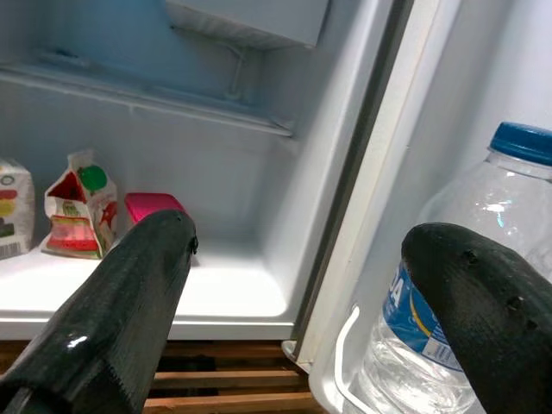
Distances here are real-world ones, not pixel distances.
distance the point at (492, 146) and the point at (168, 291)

0.146 meters

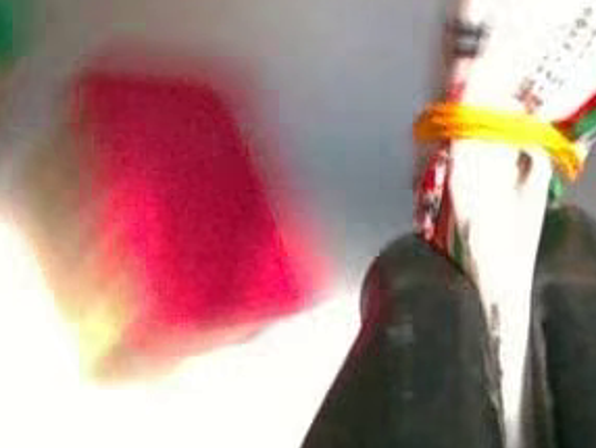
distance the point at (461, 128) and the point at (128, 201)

0.175 meters

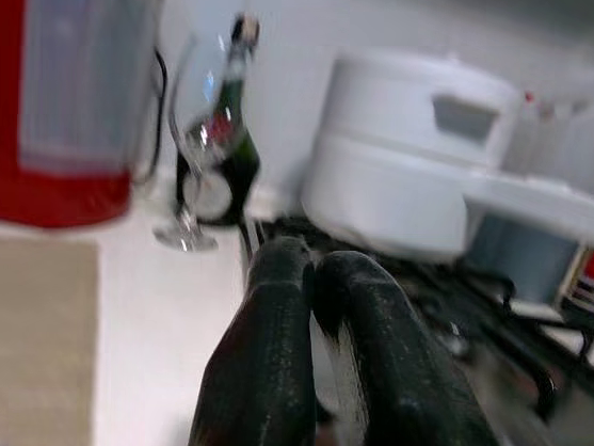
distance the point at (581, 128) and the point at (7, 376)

0.548 meters

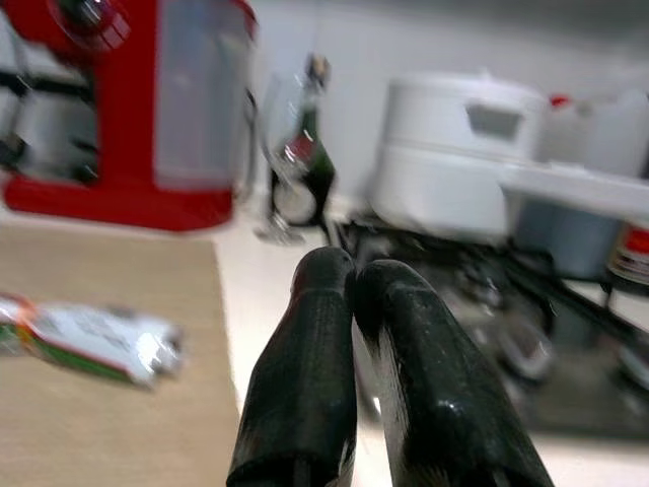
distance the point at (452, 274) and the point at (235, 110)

0.326 meters

